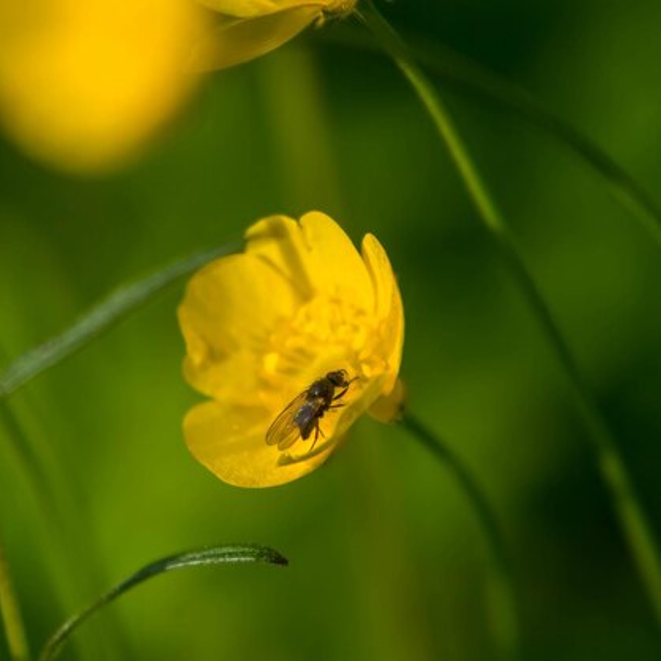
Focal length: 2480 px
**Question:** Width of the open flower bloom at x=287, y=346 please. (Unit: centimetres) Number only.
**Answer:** 1.7

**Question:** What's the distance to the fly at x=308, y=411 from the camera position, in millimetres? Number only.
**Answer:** 159

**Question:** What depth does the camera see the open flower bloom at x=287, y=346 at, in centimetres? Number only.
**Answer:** 16.3

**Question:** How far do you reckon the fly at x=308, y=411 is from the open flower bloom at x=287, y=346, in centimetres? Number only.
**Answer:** 0.6

